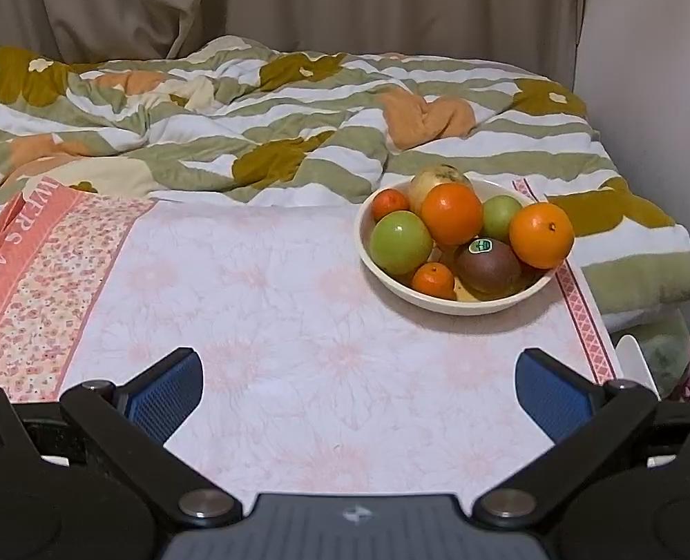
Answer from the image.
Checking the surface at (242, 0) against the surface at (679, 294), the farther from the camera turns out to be the surface at (242, 0).
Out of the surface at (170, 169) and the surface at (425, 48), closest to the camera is the surface at (170, 169).
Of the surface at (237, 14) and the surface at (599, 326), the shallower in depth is the surface at (599, 326).
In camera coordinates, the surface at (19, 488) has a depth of 55 millimeters.
